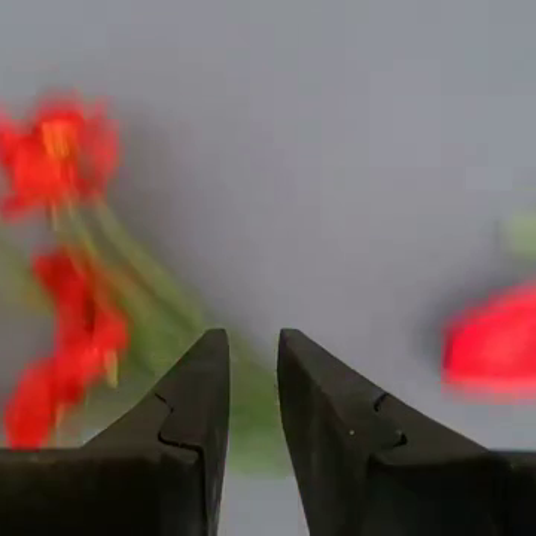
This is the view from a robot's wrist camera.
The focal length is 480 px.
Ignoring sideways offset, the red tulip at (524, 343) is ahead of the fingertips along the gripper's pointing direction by 3.2 centimetres.
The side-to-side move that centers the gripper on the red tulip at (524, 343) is 8.5 centimetres right.
